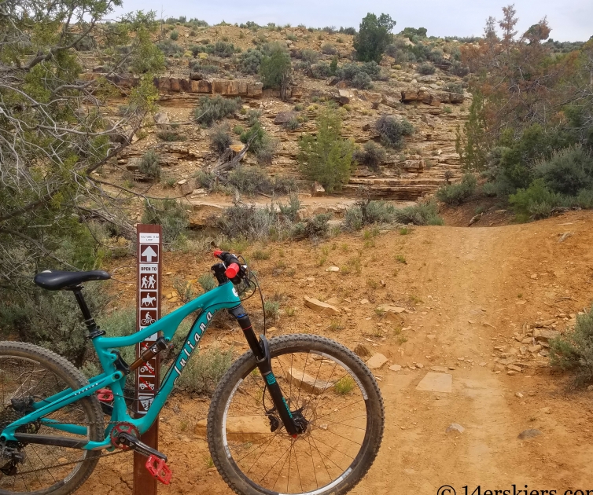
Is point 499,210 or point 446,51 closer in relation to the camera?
point 499,210

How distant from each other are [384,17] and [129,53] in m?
42.5

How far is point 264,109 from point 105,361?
2630 cm

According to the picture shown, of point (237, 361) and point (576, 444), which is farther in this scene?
point (576, 444)

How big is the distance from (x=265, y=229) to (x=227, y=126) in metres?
15.2

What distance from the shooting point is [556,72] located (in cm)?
1817

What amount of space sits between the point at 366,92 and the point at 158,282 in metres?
29.3

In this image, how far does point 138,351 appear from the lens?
2.56 m

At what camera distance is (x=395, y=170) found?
76.3ft

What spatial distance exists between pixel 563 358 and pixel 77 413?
3.91m

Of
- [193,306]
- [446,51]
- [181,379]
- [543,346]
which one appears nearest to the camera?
[193,306]

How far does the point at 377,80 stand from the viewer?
32907mm

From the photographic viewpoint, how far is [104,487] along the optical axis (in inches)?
107

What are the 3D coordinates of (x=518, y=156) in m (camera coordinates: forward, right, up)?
(13.39, 5.79, 2.37)

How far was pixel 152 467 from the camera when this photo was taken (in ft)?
7.74

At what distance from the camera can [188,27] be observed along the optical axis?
135ft

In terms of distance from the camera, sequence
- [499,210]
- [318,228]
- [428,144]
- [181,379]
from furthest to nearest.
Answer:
[428,144] → [499,210] → [318,228] → [181,379]

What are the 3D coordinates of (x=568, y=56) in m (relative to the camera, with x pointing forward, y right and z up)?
(18.63, 9.84, 6.91)

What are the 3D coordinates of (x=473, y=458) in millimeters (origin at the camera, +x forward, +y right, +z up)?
(3349, 1151, -1376)

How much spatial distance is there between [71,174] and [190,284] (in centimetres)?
301

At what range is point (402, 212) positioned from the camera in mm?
12412

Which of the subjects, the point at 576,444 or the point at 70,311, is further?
the point at 70,311

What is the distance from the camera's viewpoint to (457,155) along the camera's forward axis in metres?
23.6
